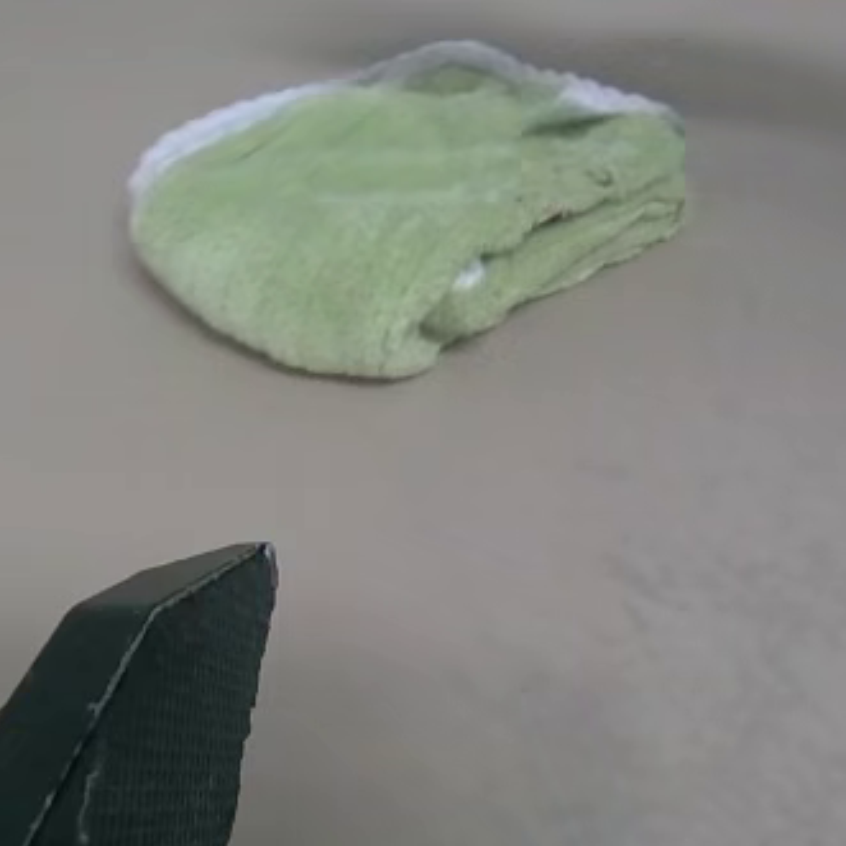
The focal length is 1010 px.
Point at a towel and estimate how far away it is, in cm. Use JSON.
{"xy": [407, 221], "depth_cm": 30.6}
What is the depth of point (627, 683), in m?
0.228
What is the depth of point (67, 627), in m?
0.075
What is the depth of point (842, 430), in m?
0.295
